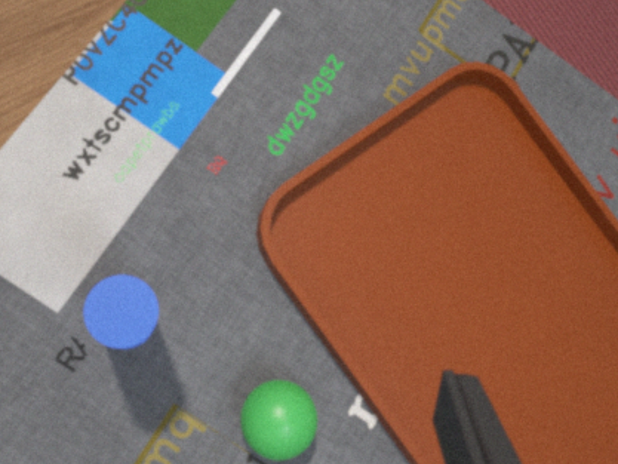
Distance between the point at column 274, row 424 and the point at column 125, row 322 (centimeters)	9.8
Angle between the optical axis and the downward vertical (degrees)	19
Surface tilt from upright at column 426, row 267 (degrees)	90
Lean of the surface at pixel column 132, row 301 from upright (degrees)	90
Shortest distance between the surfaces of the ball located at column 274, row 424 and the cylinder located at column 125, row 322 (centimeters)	6.0
